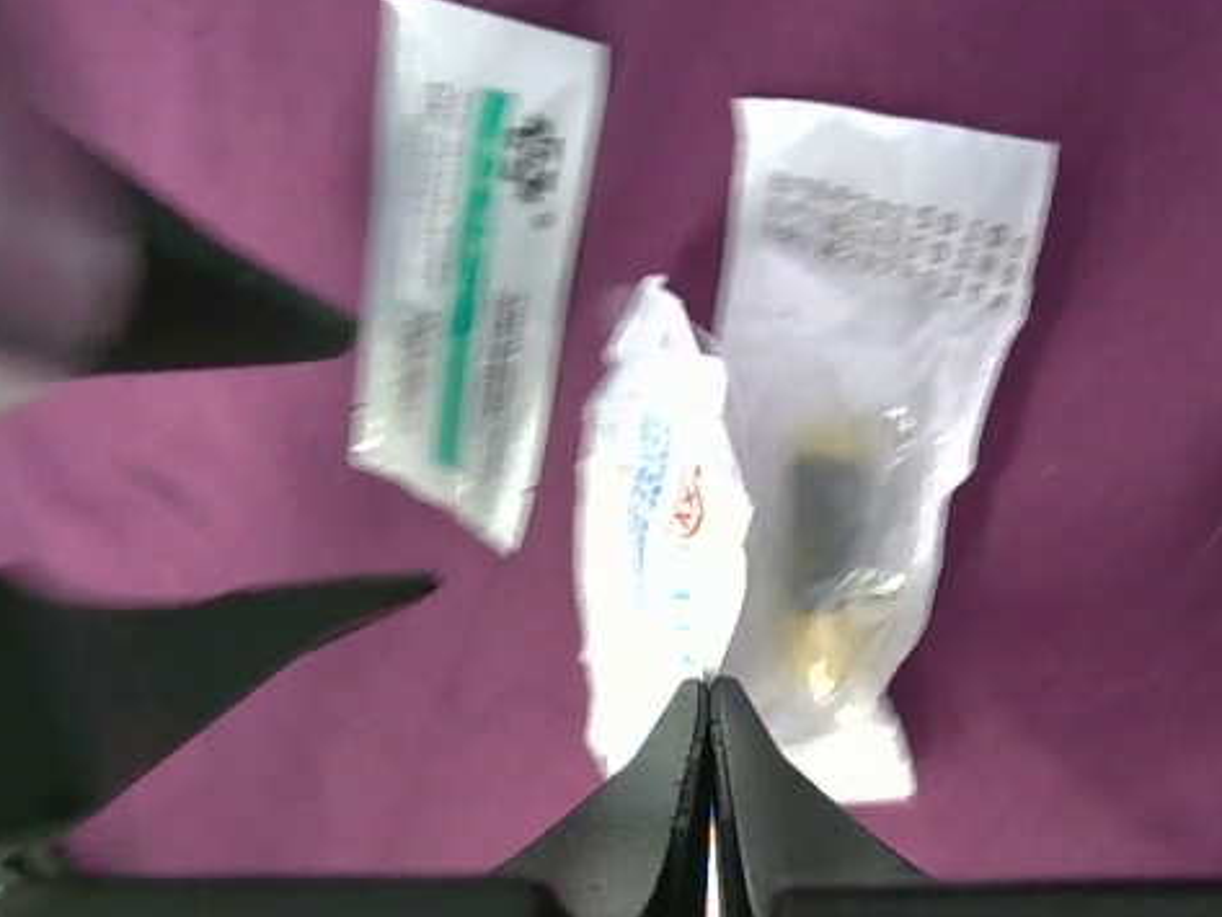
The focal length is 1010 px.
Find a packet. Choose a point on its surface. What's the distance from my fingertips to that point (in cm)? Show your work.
Where the fingertips would meet: at (712, 700), depth ≈ 14.9 cm
Packet: at (486, 102), depth ≈ 17.5 cm
Ahead = object depth - fingertip depth = 17.5 - 14.9 = 2.6 cm
Right of the fingertips ≈ -4.0 cm
Down from the fingertips ≈ -10.1 cm
Distance = sqrt(ahead^2 + right^2 + down^2) = sqrt(2.6^2 + (-4.0)^2 + (-10.1)^2) = 11.2 cm
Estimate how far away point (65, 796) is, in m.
0.081
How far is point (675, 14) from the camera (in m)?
0.155
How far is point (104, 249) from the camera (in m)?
0.137
